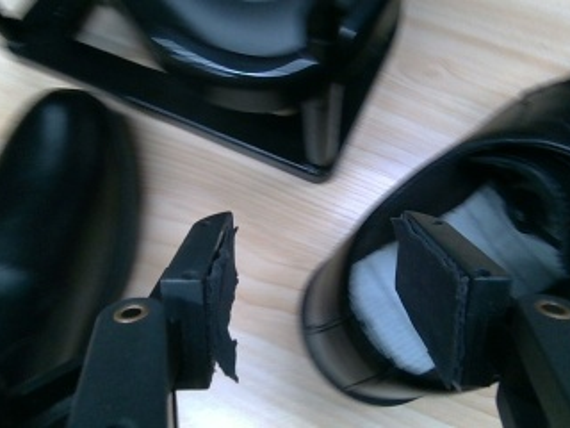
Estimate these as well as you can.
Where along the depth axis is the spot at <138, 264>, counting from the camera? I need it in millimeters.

237 mm.

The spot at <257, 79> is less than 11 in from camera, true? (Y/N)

Y

